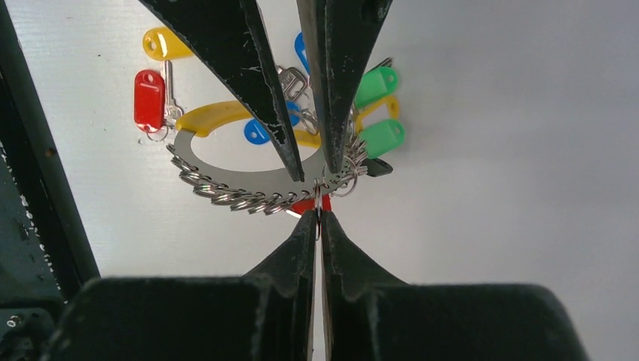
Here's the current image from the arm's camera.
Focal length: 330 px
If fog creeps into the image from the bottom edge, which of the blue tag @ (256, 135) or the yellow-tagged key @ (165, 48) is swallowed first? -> the blue tag
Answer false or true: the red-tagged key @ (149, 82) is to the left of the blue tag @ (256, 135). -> true
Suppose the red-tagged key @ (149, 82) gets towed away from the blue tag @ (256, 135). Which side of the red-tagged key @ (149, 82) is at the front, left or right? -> left
